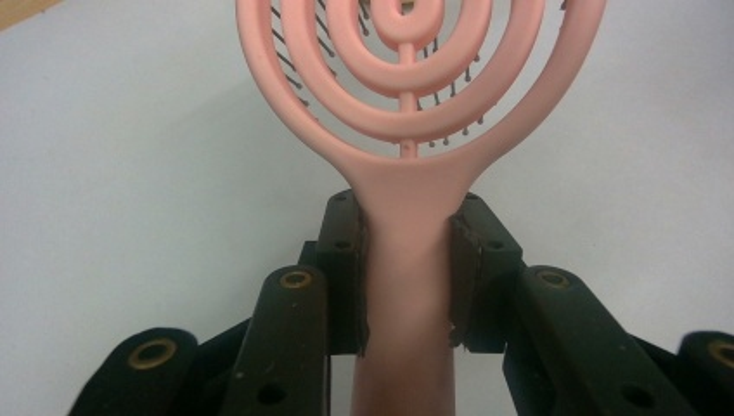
(1) Depth of the surface at x=710, y=66 from the viewer? Use m. Return JSON.
Solution: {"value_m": 0.201}
(2) Depth of the surface at x=622, y=311 from the viewer? Use m. Return JSON.
Solution: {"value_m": 0.158}
(3) Depth of the surface at x=476, y=283 from the viewer? Use m. Return JSON.
Solution: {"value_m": 0.074}
(4) Depth of the surface at x=639, y=134 from the viewer? Use m. Return JSON.
Solution: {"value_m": 0.189}
(5) Depth of the surface at x=244, y=312 from the viewer? Use m. Return JSON.
Solution: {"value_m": 0.172}
(6) Depth of the surface at x=411, y=40 from the viewer? Use m. Return JSON.
Solution: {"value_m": 0.081}
(7) quick q: the surface at x=540, y=387 under 0.1 metres from the cam? Return JSON.
Solution: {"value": true}
